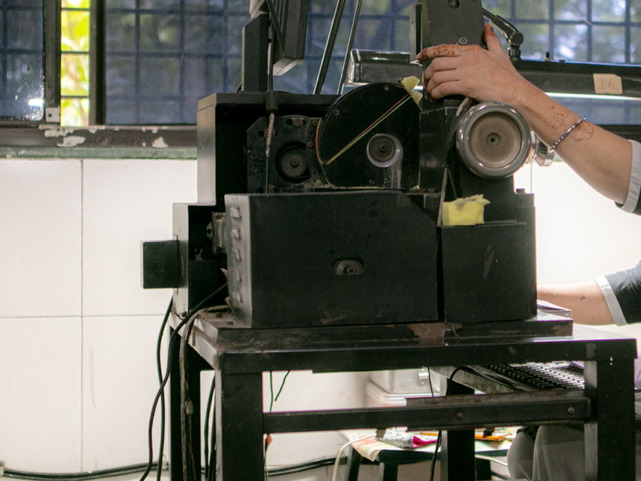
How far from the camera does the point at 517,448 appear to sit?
62.6 inches

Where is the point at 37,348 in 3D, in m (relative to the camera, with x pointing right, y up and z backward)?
(-0.63, -0.24, -2.28)

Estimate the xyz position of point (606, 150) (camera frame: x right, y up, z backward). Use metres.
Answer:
(0.39, 0.12, -1.29)

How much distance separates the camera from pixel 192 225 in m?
1.37

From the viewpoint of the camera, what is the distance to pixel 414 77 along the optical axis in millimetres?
1160

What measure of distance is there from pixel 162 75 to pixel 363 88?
147cm

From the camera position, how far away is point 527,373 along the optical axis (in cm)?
134

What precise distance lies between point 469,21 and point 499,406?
18.8 inches

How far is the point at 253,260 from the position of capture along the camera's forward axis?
103 cm

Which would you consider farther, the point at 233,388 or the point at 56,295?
the point at 56,295

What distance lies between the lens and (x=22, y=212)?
7.42 ft

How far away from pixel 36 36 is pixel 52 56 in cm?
6

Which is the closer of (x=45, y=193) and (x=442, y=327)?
(x=442, y=327)

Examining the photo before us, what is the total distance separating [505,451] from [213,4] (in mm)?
1326

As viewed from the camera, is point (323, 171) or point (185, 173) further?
point (185, 173)

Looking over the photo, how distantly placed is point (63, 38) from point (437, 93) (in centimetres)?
148

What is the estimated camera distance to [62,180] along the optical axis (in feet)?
7.45

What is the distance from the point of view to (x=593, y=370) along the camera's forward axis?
108 centimetres

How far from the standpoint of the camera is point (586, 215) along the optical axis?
2.40m

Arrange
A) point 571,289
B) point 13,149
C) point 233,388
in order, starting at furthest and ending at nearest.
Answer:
point 13,149 → point 571,289 → point 233,388

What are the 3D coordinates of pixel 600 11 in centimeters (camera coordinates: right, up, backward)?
(78, 63, -262)

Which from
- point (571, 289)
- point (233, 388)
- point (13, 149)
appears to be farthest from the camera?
point (13, 149)

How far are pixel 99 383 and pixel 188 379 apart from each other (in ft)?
3.02
